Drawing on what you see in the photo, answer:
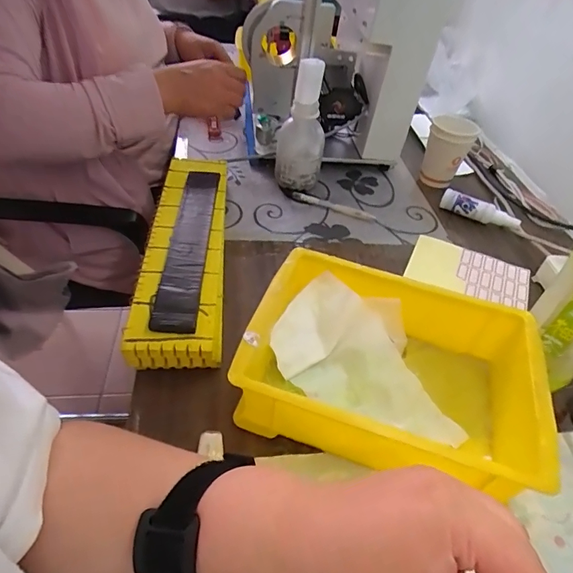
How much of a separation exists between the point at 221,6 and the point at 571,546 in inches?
71.03

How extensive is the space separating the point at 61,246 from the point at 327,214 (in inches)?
17.76

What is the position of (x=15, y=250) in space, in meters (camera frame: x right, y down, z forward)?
(-0.453, -0.060, 0.713)

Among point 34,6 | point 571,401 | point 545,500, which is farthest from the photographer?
point 34,6

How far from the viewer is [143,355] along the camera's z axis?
38.6cm

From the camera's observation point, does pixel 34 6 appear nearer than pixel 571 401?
No

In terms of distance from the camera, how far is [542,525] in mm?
340

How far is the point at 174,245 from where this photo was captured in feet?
1.55

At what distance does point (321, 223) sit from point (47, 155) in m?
0.41

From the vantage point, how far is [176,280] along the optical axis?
0.44m

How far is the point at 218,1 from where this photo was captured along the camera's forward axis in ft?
4.92

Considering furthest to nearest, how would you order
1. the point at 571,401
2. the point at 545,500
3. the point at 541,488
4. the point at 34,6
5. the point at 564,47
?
the point at 564,47
the point at 34,6
the point at 571,401
the point at 545,500
the point at 541,488

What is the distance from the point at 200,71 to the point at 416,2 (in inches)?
12.00

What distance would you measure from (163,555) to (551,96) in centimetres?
86.6

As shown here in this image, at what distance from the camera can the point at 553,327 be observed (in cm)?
38.0

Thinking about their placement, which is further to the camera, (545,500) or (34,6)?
(34,6)

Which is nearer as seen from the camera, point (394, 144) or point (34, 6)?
point (34, 6)

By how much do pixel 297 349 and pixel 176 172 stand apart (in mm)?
343

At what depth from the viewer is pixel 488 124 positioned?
881 mm

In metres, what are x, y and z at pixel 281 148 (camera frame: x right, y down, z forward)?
(-0.008, -0.208, 0.642)

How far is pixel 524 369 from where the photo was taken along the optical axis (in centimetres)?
36.1

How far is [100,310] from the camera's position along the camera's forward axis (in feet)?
4.24

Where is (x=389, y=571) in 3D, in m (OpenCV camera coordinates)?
(0.042, 0.118, 0.176)
